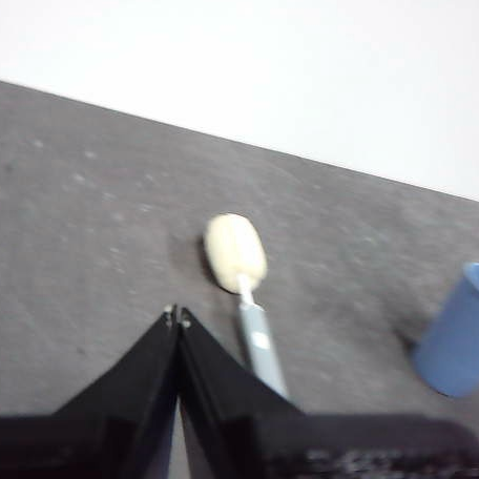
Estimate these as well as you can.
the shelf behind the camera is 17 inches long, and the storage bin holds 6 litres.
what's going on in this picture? a black gripper is pointing at a tool with a rounded cream head and a greyish handle on a dark surface, with a blue cup-like object partly in view at the right edge.
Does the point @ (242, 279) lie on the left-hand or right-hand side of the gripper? right
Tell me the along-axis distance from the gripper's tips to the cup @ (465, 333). 239 mm
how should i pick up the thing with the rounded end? close the gripper gently across its narrow handle and lift slowly so the head doesn't swing.
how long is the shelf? 17 inches
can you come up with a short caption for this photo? a gripper approaches a pale-headed tool on a dark grey surface.
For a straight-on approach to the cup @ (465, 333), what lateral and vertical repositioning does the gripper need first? right by 248 mm, down by 158 mm
